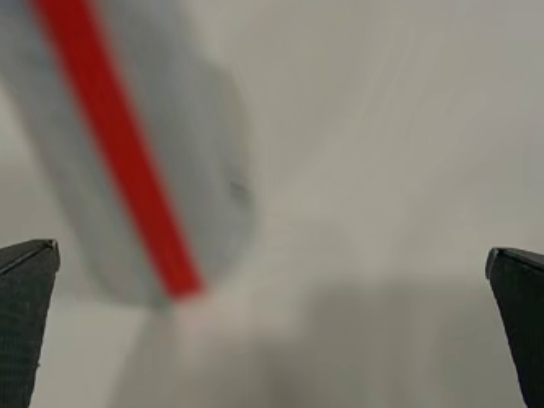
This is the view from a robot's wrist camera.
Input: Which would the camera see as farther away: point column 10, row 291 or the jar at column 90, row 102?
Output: The jar at column 90, row 102.
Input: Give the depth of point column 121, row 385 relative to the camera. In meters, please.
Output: 0.153 meters.
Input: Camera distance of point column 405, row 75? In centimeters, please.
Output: 21.0 centimeters.
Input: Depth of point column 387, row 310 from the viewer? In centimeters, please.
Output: 15.2 centimeters.
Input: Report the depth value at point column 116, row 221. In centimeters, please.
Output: 14.8 centimeters.
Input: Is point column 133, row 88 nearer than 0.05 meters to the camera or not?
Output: No.
